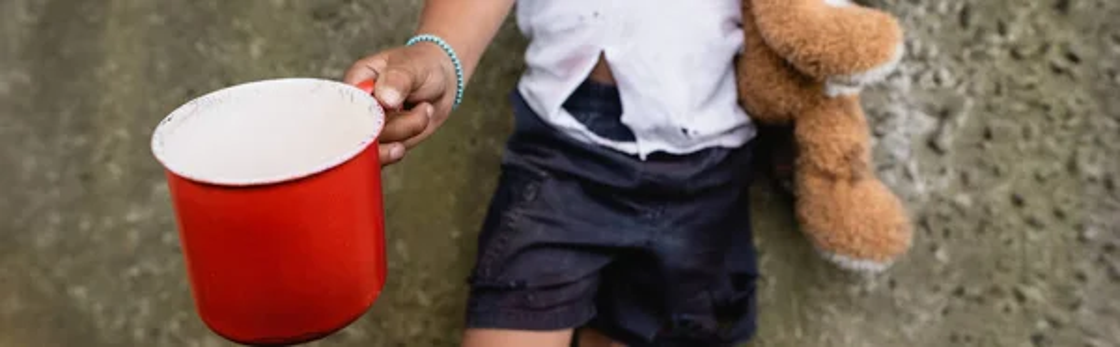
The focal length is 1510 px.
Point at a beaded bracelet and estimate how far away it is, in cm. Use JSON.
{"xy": [450, 55], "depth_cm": 83.5}
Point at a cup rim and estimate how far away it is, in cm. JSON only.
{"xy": [262, 180], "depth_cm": 61.5}
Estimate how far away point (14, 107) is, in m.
1.032
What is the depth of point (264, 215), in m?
0.627
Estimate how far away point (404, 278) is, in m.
1.094
